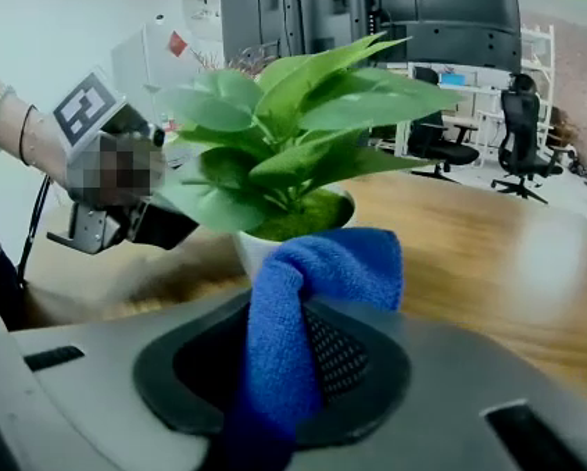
How far away from the viewer does the spot at 336,246 sit, in inches?
=> Approximately 4.4 inches
How much farther away does the spot at 458,78 sit than the spot at 286,14, in inches?
=> Approximately 50.6 inches
Which of these two is further from the camera: the spot at 300,281, the spot at 196,264?
=> The spot at 196,264
The spot at 290,316 is how far from the camera, in inches?
=> Approximately 3.7 inches
